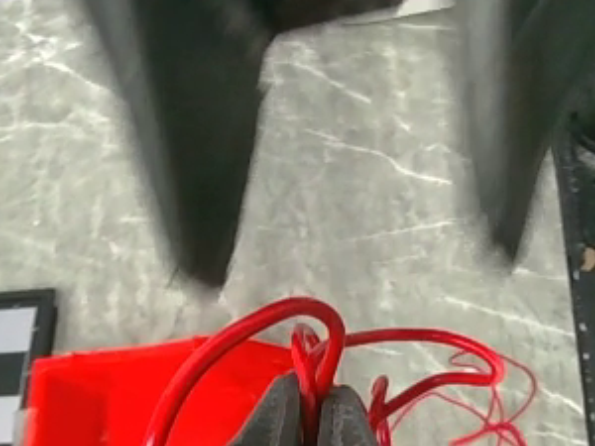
Which of the spot at (x=476, y=110) or the spot at (x=441, y=238) is the shorter distance from the camera? That would be the spot at (x=476, y=110).
What depth does the camera see the spot at (x=40, y=224) at? Estimated at 683mm.
Identify the one closer to the camera: the spot at (x=586, y=252) or the spot at (x=238, y=42). The closer one is the spot at (x=238, y=42).
i need the depth for the spot at (x=2, y=155) Its depth is about 730mm.
how far away is the spot at (x=68, y=284) from the camera in this shot Around 646mm.
What is the direct line distance between the spot at (x=68, y=284) and the spot at (x=238, y=42)? approx 495mm
